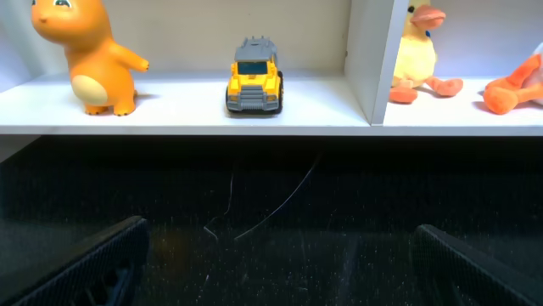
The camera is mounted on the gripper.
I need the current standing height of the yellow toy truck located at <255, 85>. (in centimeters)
7.0

